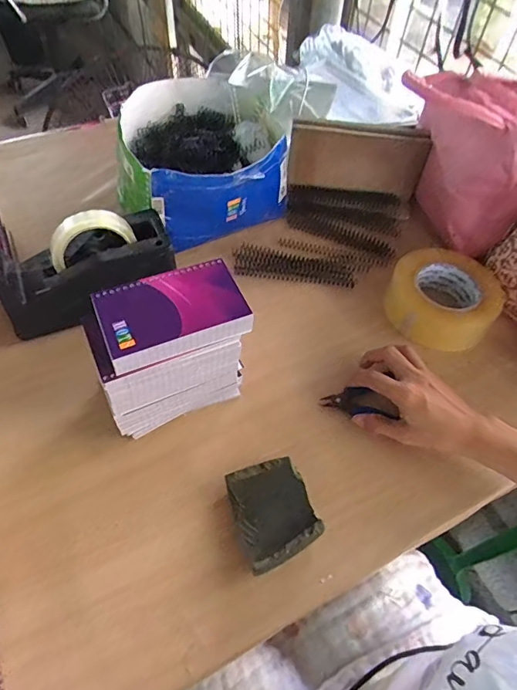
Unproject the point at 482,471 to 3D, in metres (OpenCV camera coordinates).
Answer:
(0.231, 0.130, 0.468)

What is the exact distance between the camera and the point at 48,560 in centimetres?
41.9

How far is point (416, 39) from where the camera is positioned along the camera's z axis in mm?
832

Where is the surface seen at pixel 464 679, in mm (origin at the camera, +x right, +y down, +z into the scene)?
(114, 185, 252)

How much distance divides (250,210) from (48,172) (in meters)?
0.367

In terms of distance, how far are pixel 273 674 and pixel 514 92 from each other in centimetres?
75.0

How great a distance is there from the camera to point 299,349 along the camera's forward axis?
57.4 centimetres

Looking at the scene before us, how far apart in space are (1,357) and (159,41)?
1.901m

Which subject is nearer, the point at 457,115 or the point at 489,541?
the point at 457,115

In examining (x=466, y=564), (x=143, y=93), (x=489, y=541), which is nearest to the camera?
(x=143, y=93)

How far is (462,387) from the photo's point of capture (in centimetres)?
58.2

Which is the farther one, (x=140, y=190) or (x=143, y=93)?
(x=143, y=93)

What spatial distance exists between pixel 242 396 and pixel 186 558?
178 mm

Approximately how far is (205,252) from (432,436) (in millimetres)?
388

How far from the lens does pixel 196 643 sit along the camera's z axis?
15.11 inches

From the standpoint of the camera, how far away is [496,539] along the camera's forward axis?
977mm

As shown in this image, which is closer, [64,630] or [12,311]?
[64,630]

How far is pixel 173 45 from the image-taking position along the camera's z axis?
186.2 centimetres

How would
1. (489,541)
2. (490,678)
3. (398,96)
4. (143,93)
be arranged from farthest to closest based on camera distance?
(489,541) → (398,96) → (143,93) → (490,678)

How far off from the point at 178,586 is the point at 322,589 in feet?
0.430

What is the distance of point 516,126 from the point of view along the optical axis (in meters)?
0.543

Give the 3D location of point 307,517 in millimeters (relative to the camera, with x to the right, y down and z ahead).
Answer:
(47, 164, 432)

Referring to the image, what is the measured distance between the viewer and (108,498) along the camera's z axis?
1.479 feet
